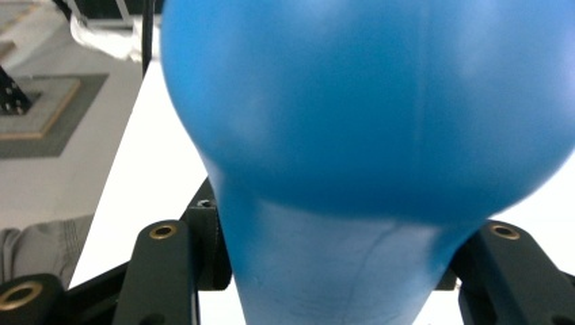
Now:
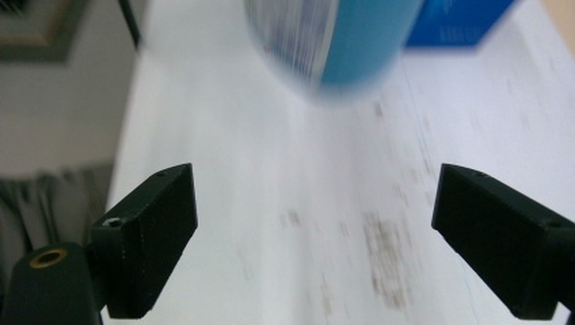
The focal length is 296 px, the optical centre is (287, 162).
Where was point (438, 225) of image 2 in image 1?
on the gripper
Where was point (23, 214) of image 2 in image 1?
out of view
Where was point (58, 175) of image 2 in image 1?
[31, 227]
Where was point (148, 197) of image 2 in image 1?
on the gripper
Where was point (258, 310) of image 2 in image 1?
out of view
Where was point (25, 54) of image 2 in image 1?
[17, 149]
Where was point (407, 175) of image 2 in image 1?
hidden
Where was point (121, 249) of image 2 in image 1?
on the gripper
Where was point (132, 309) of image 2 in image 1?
on the gripper
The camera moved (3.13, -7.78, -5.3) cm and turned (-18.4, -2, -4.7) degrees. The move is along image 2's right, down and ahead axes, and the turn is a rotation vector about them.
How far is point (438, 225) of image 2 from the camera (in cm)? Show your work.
Match in image 1: it moves with the camera, so can't triangulate
Estimated depth ~ 9.8 cm
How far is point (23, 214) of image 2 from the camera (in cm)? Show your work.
Match in image 1: out of view, so can't triangulate
Estimated depth ~ 34.8 cm
